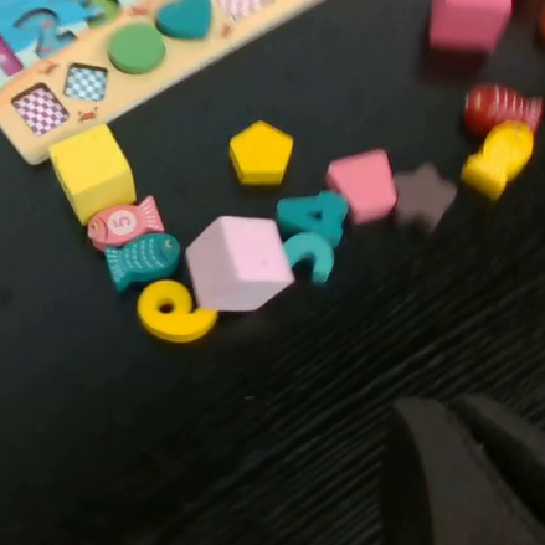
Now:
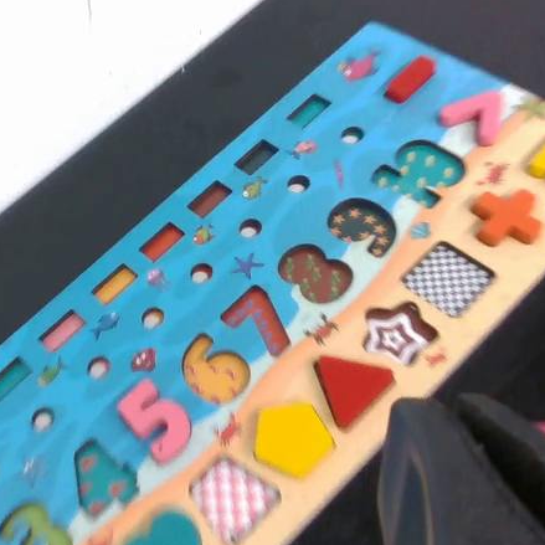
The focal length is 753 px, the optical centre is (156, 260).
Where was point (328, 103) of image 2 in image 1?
out of view
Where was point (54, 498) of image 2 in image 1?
out of view
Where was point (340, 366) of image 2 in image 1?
out of view
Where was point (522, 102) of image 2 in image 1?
out of view
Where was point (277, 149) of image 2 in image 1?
out of view
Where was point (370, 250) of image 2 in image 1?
out of view
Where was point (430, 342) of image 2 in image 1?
out of view
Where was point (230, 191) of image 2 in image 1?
out of view
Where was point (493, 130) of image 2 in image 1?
out of view
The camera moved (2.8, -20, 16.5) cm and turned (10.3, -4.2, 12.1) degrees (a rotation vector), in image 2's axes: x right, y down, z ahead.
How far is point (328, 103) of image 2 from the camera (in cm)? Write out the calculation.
Same point in image 1: out of view, so can't triangulate
Depth by eye ≈ 46.5 cm
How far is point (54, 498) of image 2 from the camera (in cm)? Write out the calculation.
Same point in image 1: out of view, so can't triangulate
Depth by eye ≈ 36.6 cm
